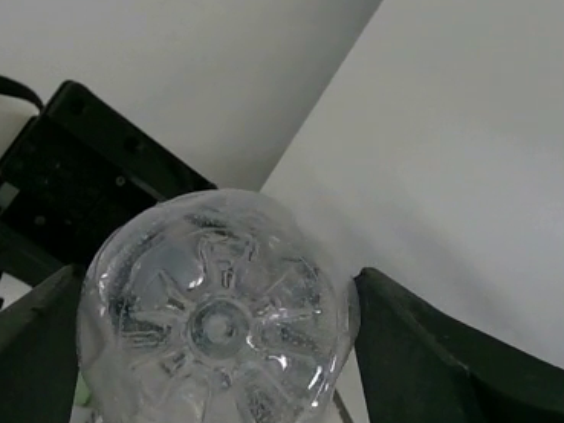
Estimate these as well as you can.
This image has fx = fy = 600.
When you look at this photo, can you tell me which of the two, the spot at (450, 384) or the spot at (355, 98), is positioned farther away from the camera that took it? The spot at (355, 98).
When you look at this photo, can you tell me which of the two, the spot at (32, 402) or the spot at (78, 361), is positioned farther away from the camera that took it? The spot at (78, 361).
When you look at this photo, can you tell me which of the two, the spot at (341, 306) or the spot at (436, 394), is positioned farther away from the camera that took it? The spot at (341, 306).
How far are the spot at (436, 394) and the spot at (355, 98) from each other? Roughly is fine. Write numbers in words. Seventy-seven centimetres.
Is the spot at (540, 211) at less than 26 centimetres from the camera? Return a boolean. False
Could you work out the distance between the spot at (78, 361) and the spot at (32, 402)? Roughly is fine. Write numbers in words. Three centimetres.
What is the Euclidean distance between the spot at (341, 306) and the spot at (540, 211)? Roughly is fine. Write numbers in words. Forty-five centimetres.
